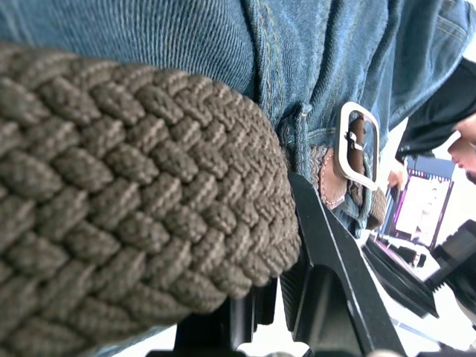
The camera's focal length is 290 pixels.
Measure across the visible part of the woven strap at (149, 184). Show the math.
True size ≈ 4.5 cm
Edges: (149, 67), (149, 326)
Size in the image = 326 − 67 = 259 px
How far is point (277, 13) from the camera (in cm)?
9.3
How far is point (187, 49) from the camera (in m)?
0.073
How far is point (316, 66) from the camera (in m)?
0.114
